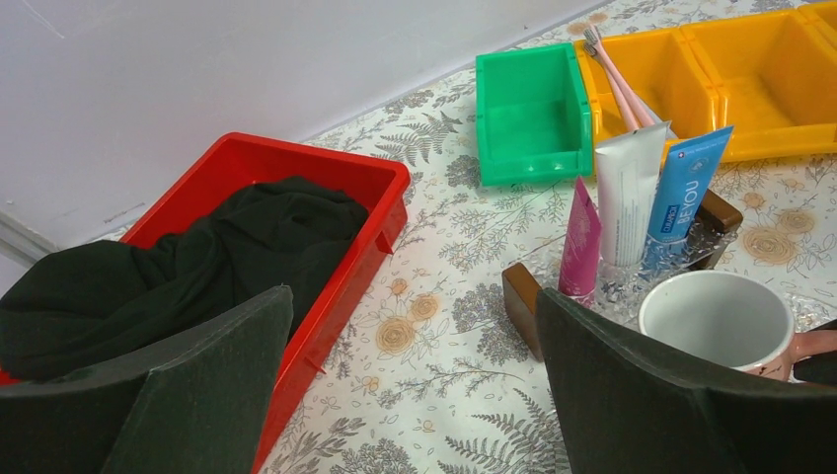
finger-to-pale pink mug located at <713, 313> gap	248 mm
